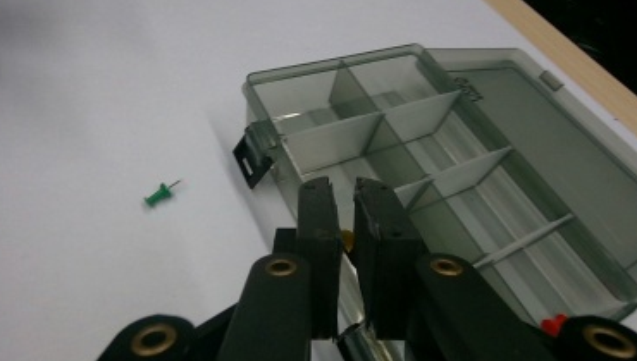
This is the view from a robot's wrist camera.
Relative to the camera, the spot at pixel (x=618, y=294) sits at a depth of 18.7 centimeters.
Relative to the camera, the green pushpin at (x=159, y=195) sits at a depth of 20.0 centimeters.
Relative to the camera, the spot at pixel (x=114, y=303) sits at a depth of 17.0 centimeters.
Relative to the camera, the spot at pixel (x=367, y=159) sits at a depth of 24.2 centimeters.
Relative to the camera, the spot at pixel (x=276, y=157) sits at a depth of 19.7 centimeters.
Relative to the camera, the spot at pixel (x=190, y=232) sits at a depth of 19.7 centimeters.
